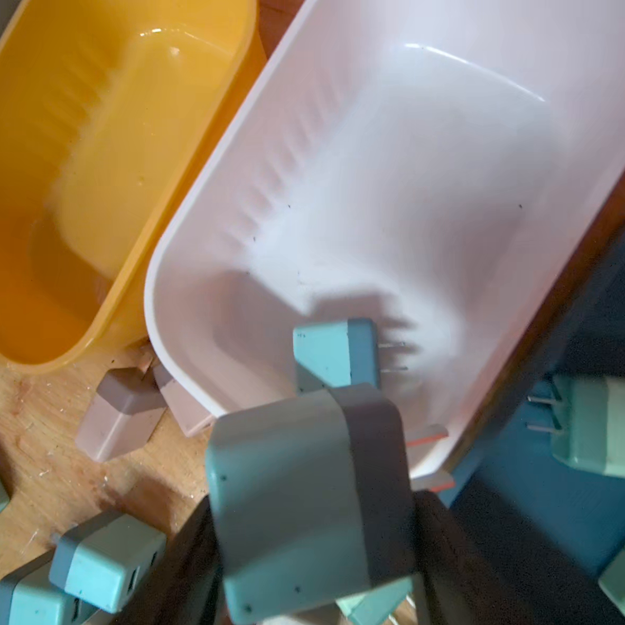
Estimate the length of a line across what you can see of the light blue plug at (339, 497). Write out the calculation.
Actual size: about 4.4 cm
Edges: (213, 519), (409, 486)
Size in pixels = sqrt((409 - 213)^2 + (519 - 486)^2) = 199 px
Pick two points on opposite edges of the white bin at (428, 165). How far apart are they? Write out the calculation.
Actual size: about 16.4 cm
Edges: (249, 95), (555, 281)
Size in pixels = sqrt((555 - 249)^2 + (281 - 95)^2) = 358 px
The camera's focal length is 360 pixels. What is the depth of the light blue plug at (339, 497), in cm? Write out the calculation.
Distance from the camera = focal length * actual size / size in pixels = 360 * 4.4 / 199 = 8.0 cm
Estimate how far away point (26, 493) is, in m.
0.258
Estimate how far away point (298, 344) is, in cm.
19.5
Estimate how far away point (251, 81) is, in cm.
20.1
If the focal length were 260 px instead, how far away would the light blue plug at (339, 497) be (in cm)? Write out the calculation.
Distance from the camera = focal length * actual size / size in pixels = 260 * 4.4 / 199 = 5.7 cm
